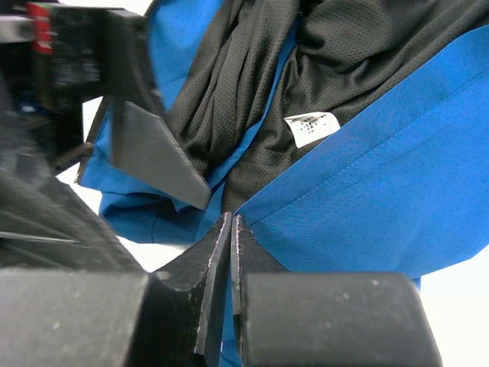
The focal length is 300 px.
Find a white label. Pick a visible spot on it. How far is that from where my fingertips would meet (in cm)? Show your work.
Where the fingertips would meet: at (232, 221), depth: about 14.9 cm
White label: at (312, 126), depth: about 23.3 cm
Ahead = object depth - fingertip depth = 23.3 - 14.9 = 8.4 cm
Right of the fingertips: about 5.9 cm
Down from the fingertips: about -6.5 cm
Straight-line distance = sqrt(ahead^2 + right^2 + down^2) = sqrt(8.4^2 + 5.9^2 + (-6.5)^2) = 12.1 cm
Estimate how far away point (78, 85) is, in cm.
16.0
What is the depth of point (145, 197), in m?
0.26
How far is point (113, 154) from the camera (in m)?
0.20
